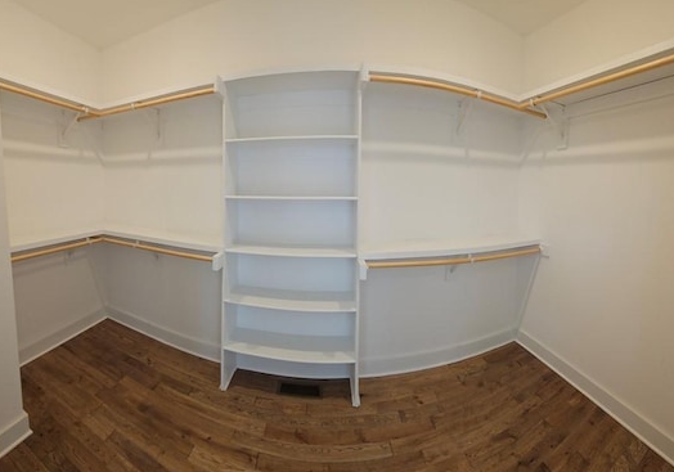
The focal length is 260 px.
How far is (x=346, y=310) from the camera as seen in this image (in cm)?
153

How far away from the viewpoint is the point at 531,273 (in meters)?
2.02

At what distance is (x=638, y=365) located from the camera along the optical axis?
4.63 feet

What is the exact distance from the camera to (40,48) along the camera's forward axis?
79.1 inches

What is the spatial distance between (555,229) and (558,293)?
0.46 meters

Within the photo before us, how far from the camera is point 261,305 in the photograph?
1.62m

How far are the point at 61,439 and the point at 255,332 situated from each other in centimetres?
101

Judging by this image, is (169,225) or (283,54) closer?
(283,54)

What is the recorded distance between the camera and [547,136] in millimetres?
1861

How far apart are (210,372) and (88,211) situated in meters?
1.77

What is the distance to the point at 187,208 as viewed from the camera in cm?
205

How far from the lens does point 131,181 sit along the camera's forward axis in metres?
2.27

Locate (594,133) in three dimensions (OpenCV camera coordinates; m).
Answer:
(1.60, -0.63, 1.59)

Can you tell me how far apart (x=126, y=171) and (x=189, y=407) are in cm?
194

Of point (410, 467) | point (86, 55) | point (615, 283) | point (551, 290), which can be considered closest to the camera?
point (410, 467)

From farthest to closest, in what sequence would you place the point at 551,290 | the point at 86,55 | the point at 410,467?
1. the point at 86,55
2. the point at 551,290
3. the point at 410,467

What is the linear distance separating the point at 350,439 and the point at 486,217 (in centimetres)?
174

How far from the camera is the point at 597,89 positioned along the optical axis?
150cm

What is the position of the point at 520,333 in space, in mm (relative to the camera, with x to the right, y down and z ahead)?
(1521, 811, 2123)

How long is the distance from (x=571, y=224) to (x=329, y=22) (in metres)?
2.07

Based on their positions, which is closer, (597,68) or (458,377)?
(597,68)

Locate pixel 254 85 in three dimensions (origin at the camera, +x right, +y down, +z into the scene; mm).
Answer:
(-505, -923, 1646)

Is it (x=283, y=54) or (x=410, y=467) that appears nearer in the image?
(x=410, y=467)
